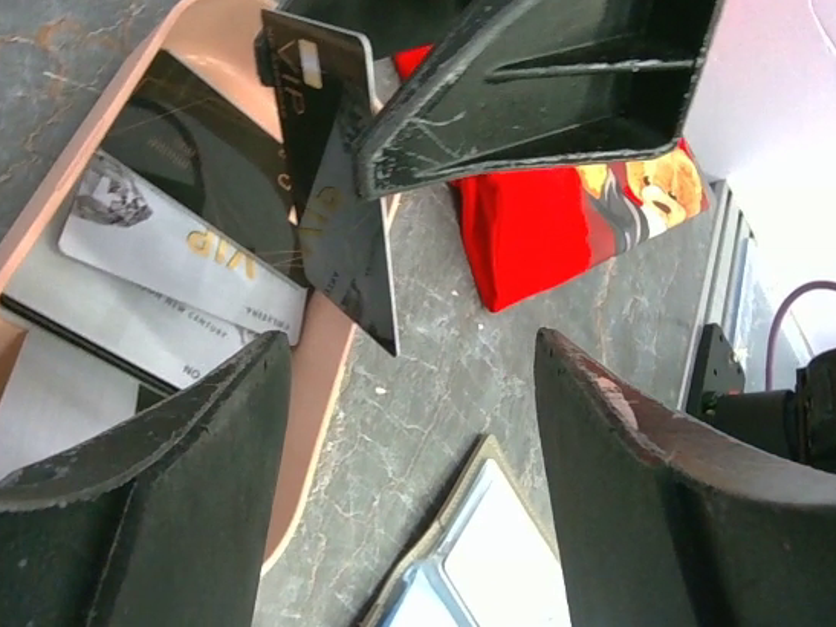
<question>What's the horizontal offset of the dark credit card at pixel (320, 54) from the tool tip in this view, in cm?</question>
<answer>left by 2.0 centimetres</answer>
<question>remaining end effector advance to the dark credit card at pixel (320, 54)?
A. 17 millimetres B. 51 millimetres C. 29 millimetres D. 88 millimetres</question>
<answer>B</answer>
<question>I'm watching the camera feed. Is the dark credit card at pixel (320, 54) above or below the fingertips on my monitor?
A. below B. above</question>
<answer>B</answer>
